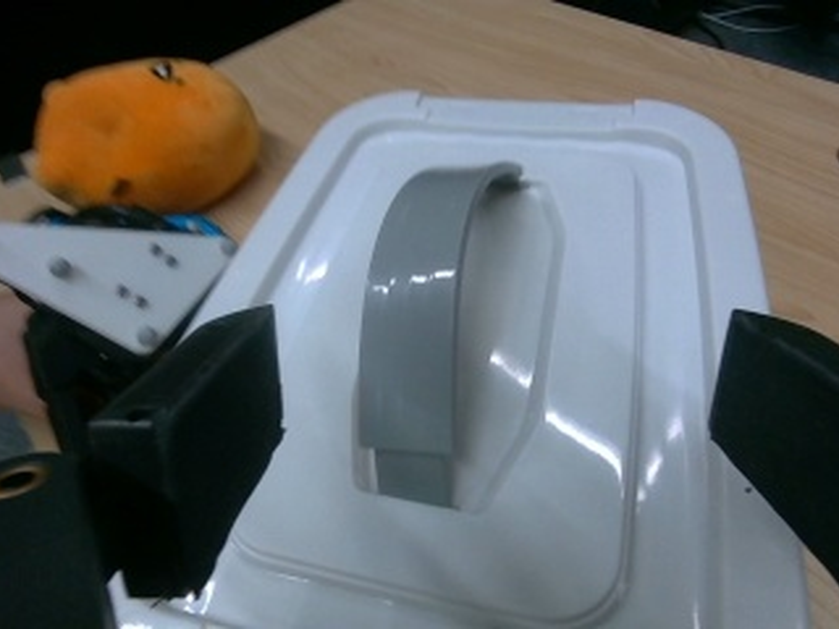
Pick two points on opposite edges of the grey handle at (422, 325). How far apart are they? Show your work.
Actual size ~ 8.9 cm
Edges: (388, 493), (455, 169)
Size in pixels = sqrt((455 - 388)**2 + (493 - 169)**2) = 331 px
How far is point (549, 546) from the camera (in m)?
0.14
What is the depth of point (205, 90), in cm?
38.2
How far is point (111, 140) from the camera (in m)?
0.37
